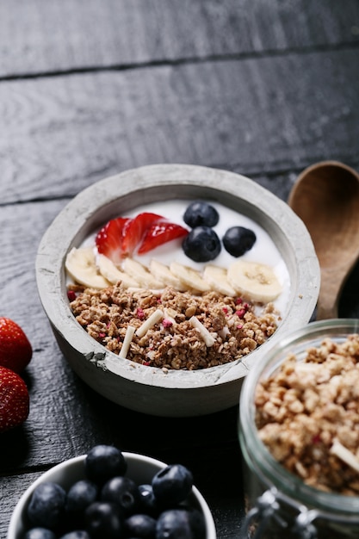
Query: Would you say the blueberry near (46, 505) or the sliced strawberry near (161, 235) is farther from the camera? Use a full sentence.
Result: When the blueberry near (46, 505) and the sliced strawberry near (161, 235) are compared by camera distance, the farther is the sliced strawberry.
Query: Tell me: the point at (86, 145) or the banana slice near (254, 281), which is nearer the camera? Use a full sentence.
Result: In this photo, of the point at (86, 145) and the banana slice near (254, 281), the one closer to the camera is the banana slice near (254, 281).
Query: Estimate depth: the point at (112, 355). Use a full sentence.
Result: From the lens, the point at (112, 355) is about 55.0 centimeters away.
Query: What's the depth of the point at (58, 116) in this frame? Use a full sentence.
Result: Relative to the camera, the point at (58, 116) sits at a depth of 69.8 centimeters.
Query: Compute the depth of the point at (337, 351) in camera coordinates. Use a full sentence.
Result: The distance between the lens and the point at (337, 351) is 50.9 centimeters.
